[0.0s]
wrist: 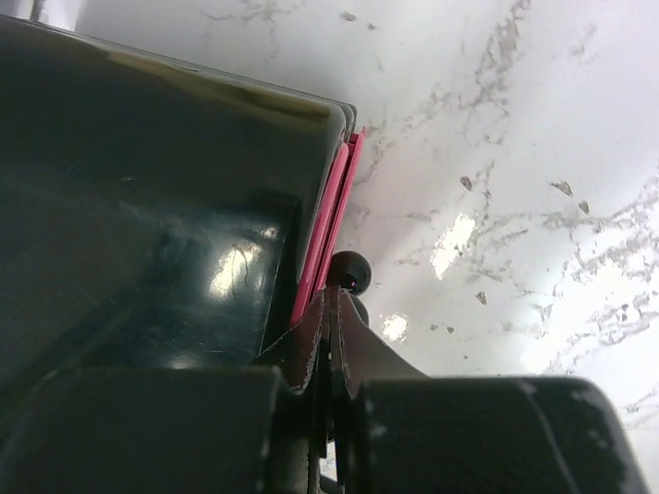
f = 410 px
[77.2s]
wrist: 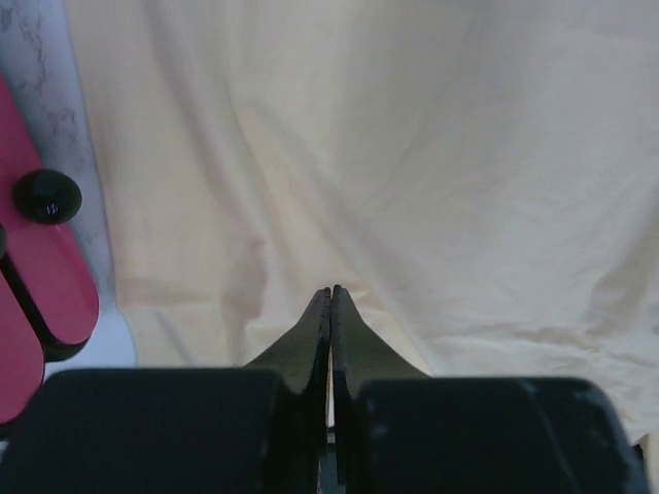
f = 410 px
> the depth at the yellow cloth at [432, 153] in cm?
25.4
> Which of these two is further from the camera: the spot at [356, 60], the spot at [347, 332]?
spot at [356, 60]
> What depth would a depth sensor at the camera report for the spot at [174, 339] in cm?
29.4
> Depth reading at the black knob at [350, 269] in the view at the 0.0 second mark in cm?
24.4
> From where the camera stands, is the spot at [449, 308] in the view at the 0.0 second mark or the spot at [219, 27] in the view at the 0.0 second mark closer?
spot at [219, 27] in the view at the 0.0 second mark
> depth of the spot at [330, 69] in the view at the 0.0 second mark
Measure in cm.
25.0
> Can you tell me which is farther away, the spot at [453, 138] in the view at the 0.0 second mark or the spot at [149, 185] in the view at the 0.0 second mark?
spot at [453, 138] in the view at the 0.0 second mark
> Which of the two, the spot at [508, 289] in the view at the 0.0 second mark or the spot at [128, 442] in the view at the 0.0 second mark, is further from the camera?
spot at [508, 289] in the view at the 0.0 second mark
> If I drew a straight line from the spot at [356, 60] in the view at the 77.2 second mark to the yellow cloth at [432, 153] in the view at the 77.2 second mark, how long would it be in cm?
7.3
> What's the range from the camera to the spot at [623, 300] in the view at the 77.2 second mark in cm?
30.2
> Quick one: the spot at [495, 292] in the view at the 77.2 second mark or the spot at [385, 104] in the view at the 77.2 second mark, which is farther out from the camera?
spot at [495, 292] in the view at the 77.2 second mark
